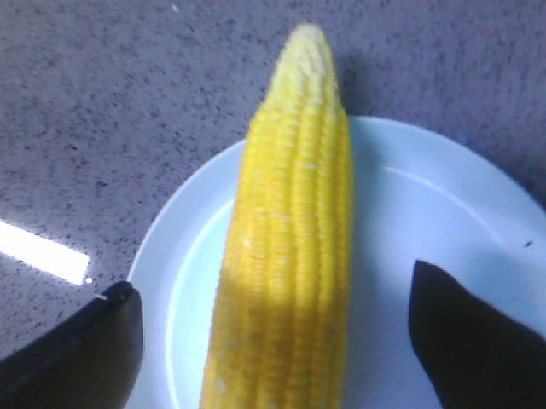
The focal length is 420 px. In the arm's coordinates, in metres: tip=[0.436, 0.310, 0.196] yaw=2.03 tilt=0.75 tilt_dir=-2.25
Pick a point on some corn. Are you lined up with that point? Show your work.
Corn: at (277, 348)
Spot straight below the gripper: (297, 311)
Error right in the picture ≈ -0.007 m
Error up in the picture ≈ -0.011 m
Picture right, in the arm's axes = (cos(yaw), sin(yaw)) = (cos(2.03), sin(2.03)) = (-0.443, 0.896)
Picture up, in the arm's axes = (-sin(yaw), cos(yaw)) = (-0.896, -0.443)
Move = error right × picture right + error up × picture up = -0.007 × (-0.443, 0.896) + (-0.011) × (-0.896, -0.443) = (0.013, -0.001) m
Target = tip + move = (0.436, 0.310) + (0.013, -0.001) = (0.449, 0.309) m
Length of the move = √(0.013² + (-0.001)²) = 0.013 m
Lined up (within 0.02 m)? 0.013 < 0.02, so yes
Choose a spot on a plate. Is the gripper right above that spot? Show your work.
Plate: at (435, 204)
Spot straight below the gripper: (297, 311)
Error right in the picture ≈ 0.043 m
Error up in the picture ≈ 0.041 m
Picture right, in the arm's axes = (cos(yaw), sin(yaw)) = (cos(2.03), sin(2.03)) = (-0.443, 0.896)
Picture up, in the arm's axes = (-sin(yaw), cos(yaw)) = (-0.896, -0.443)
Move = error right × picture right + error up × picture up = 0.043 × (-0.443, 0.896) + 0.041 × (-0.896, -0.443) = (-0.056, 0.020) m
Target = tip + move = (0.436, 0.310) + (-0.056, 0.020) = (0.380, 0.330) m
Length of the move = √((-0.056)² + 0.020²) = 0.059 m
Lined up (within 0.02 m)? 0.059 ≥ 0.02, so no
